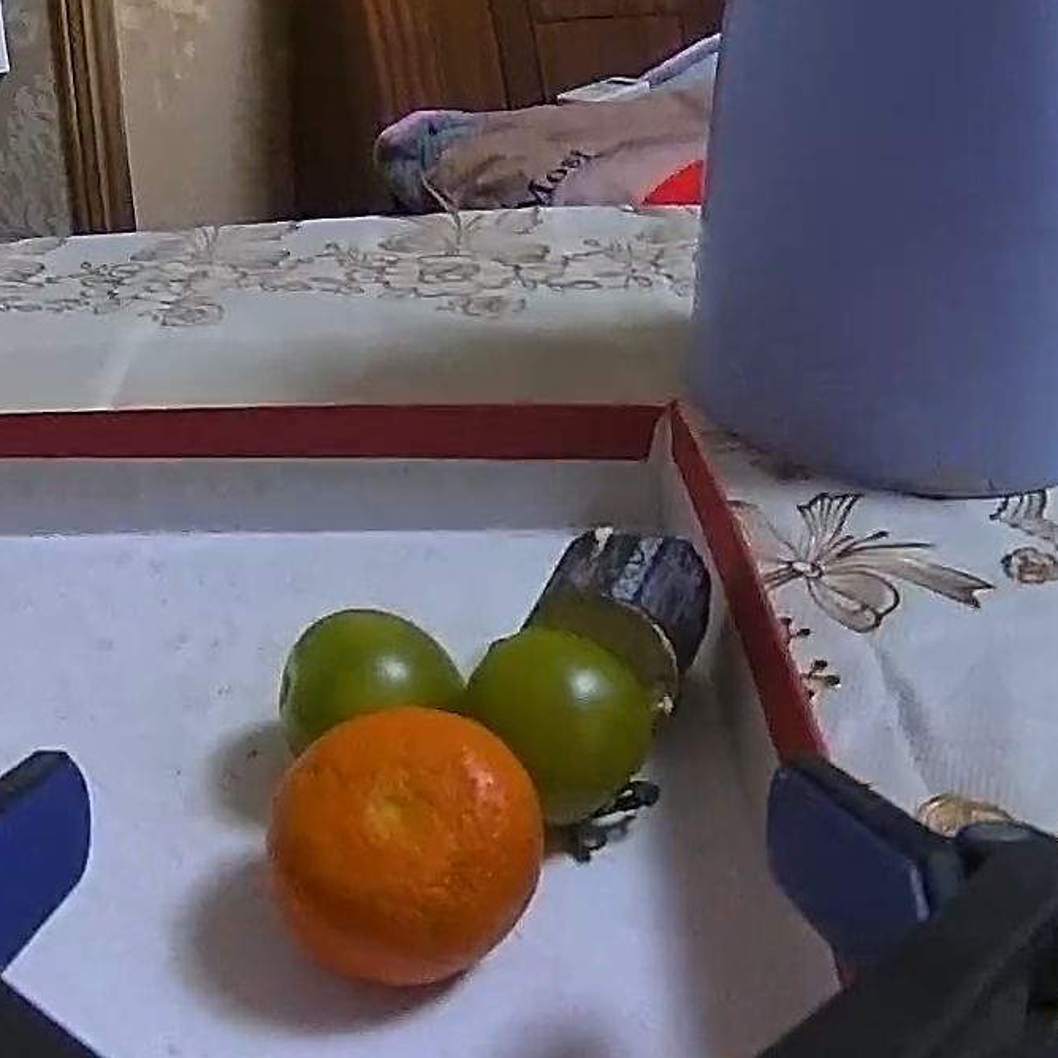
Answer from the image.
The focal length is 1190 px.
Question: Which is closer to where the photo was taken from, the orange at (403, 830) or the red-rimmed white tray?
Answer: orange

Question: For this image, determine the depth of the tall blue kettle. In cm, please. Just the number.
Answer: 30.2

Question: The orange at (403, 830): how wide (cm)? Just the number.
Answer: 4.3

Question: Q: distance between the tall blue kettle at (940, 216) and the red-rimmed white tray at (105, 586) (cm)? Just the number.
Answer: 24.5

